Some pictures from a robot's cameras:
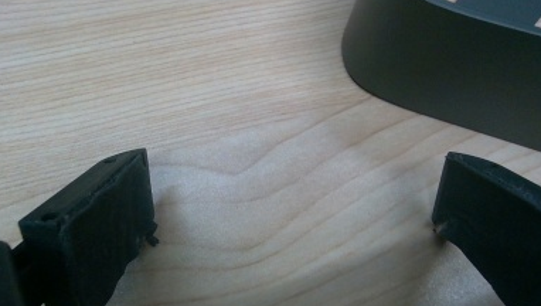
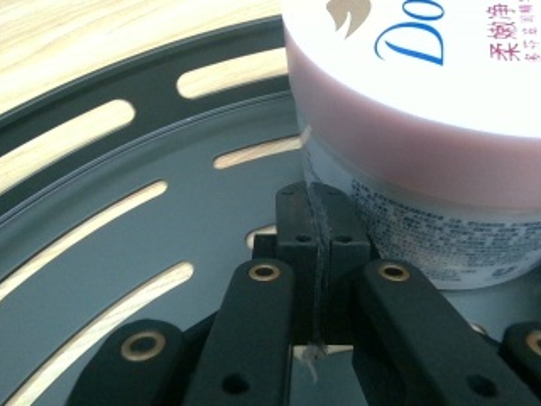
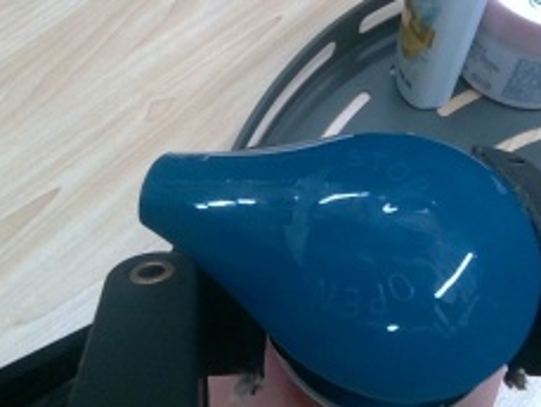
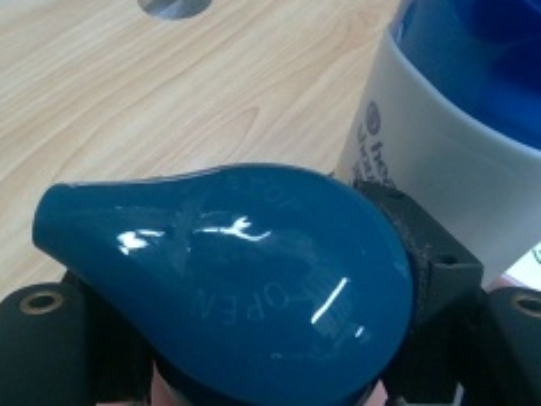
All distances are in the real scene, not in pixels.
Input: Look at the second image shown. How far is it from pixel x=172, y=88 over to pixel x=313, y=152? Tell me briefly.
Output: My estimate is 3.5 inches.
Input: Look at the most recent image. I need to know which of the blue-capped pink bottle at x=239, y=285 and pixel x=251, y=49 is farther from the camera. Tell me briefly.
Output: That would be pixel x=251, y=49.
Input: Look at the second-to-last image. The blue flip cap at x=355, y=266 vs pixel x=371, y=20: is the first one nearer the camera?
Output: Yes
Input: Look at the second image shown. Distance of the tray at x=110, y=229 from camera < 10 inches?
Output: Yes
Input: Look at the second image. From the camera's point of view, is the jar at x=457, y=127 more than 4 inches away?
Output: No
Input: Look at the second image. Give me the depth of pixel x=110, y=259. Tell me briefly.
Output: 5.4 inches.
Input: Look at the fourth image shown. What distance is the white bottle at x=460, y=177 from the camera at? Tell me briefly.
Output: I'd estimate 3.6 inches.
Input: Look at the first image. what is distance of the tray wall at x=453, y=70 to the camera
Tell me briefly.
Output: The camera is 3.8 inches from the tray wall at x=453, y=70.
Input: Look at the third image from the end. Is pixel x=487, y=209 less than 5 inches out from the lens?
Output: Yes
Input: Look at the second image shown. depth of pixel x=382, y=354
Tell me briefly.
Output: Its depth is about 2.4 inches.
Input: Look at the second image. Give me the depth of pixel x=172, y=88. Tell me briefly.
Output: Estimated at 6.0 inches.
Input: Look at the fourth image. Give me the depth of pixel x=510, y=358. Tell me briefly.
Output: Around 2.6 inches.
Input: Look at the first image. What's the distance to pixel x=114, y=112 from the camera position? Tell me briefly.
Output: 4.5 inches.
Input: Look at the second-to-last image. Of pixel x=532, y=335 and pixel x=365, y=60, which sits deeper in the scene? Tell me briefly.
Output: Pixel x=365, y=60 is further away.
